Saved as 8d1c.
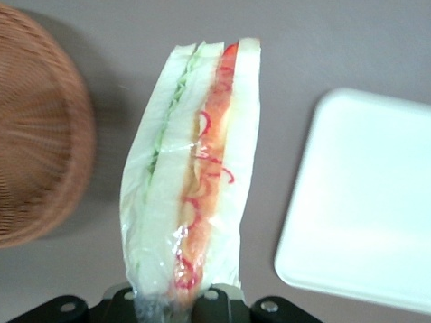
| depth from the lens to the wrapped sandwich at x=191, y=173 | 0.128m |
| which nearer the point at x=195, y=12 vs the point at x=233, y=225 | the point at x=233, y=225 |
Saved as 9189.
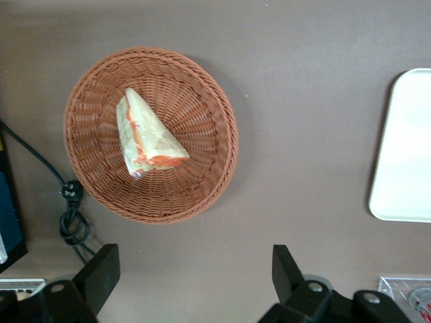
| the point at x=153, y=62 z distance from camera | 0.408m |
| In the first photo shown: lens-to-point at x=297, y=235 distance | 0.465m |
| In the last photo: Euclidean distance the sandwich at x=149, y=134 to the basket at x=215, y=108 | 0.115m |
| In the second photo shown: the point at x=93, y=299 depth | 0.118m |
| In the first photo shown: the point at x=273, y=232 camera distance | 0.466m |
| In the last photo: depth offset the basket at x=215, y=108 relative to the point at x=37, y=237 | -0.140m |
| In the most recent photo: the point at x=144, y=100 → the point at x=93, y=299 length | 0.380m |
